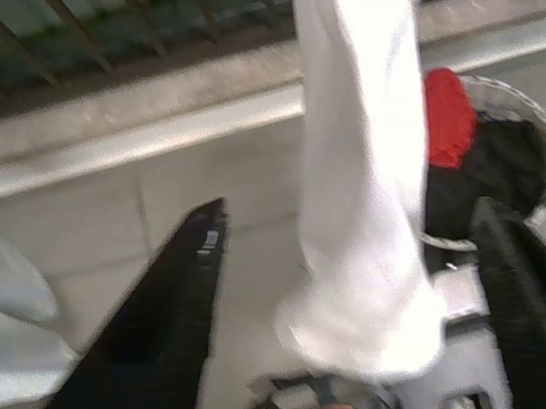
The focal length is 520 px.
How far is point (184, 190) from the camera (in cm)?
142.6
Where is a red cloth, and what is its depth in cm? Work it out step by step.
Pixel: (451, 116)
Endpoints: (448, 69), (453, 168)
Span in the image = √((453 − 448)² + (168 − 69)²) = 99 px
Physical span ≈ 19.1 cm
Depth = focal length × physical span / span in the image = 520 × 19.1 / 99 = 100.3 cm
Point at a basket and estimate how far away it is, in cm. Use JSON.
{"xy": [500, 103], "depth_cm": 104.7}
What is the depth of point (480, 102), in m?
1.07
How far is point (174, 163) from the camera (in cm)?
144.8
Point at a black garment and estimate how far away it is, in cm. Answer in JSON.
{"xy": [504, 168], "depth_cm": 99.8}
